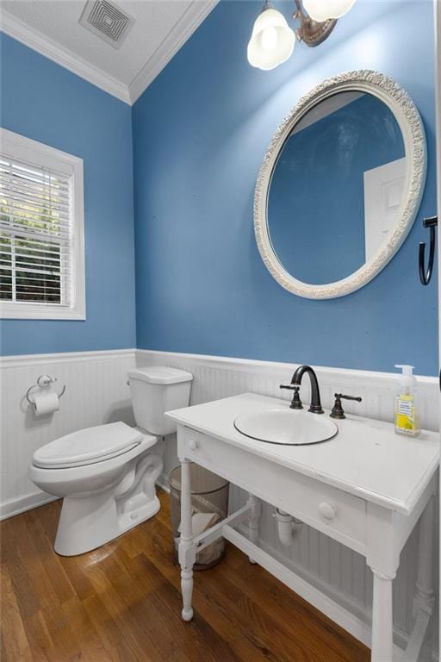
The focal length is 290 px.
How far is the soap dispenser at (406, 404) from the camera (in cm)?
80.2
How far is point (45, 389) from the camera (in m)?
1.707
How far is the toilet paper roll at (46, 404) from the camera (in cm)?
169.0
